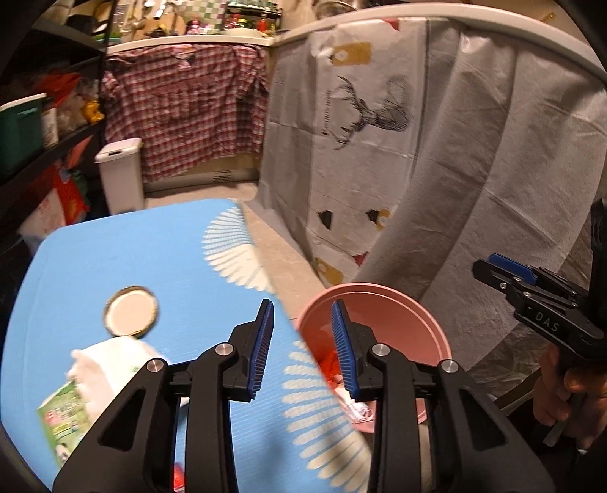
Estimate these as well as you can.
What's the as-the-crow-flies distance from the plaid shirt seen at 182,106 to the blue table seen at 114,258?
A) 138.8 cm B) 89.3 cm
B)
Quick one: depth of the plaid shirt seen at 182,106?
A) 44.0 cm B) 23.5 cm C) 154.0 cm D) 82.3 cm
D)
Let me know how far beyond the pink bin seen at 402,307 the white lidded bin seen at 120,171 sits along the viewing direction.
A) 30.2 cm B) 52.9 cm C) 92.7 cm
A)
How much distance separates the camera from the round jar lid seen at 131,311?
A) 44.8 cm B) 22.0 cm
B)
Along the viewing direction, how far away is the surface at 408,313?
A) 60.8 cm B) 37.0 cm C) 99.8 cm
B)
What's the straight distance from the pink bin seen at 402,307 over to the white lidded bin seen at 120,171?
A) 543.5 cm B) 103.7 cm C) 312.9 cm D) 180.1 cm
B)
